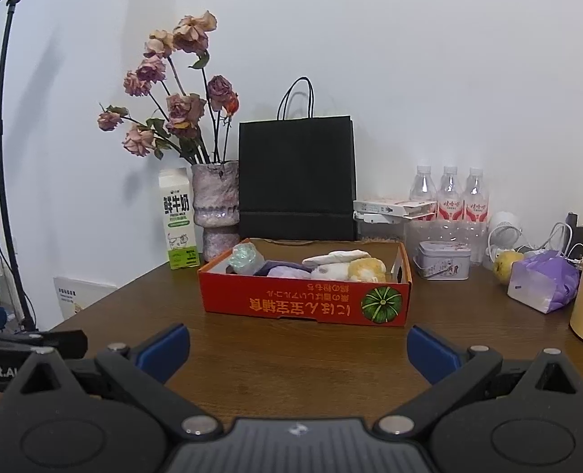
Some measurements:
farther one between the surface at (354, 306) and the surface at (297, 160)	the surface at (297, 160)
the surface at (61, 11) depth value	0.899 metres
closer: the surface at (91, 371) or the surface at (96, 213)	the surface at (91, 371)
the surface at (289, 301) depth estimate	0.494 metres
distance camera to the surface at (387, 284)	0.449 metres
